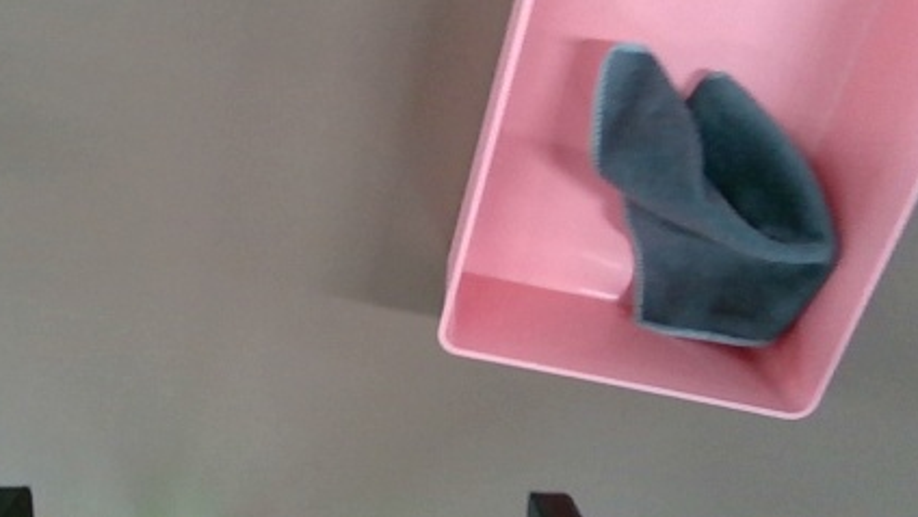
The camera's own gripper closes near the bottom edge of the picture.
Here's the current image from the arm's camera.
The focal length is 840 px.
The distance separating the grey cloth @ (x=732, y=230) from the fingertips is 43.4 cm.
